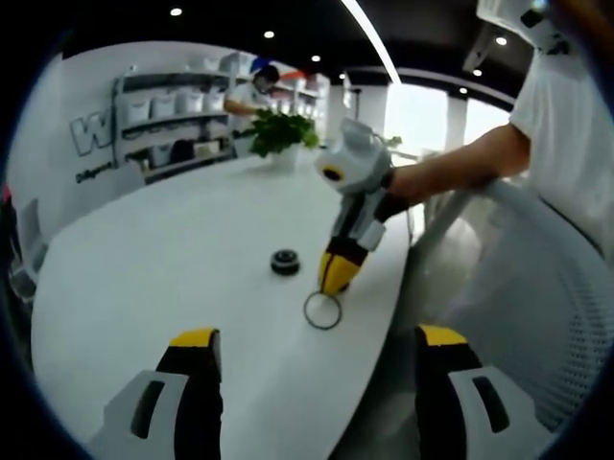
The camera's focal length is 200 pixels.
Query: checking depth order, point <263, 378> or point <237, 402> nearer the camera?
1. point <263, 378>
2. point <237, 402>
Result: 2
Query: what depth is point <178, 137> at
1. 2037 millimetres
2. 1116 millimetres
3. 6787 millimetres
4. 3718 millimetres
Result: 1
Query: How far back from the lens is point <384, 280>?
1. 279 millimetres
2. 449 millimetres
Result: 1
Query: Say the depth of point <170, 244>.
1. 157 millimetres
2. 722 millimetres
3. 73 millimetres
4. 337 millimetres
Result: 4
